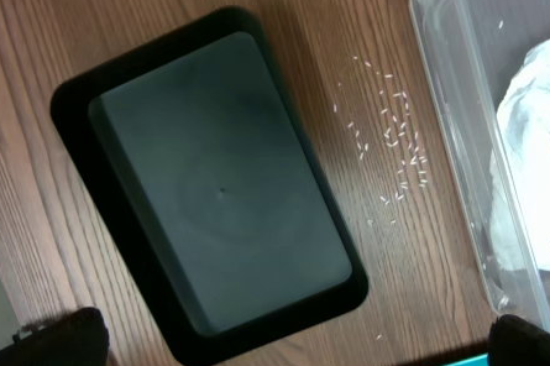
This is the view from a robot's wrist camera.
How wide should I open the fingers to get around the black tray, in centimetres? Format: JSON

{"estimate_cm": 19.1}

What would the black tray measure tip to tip, in centimetres? Format: JSON

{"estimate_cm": 28.6}

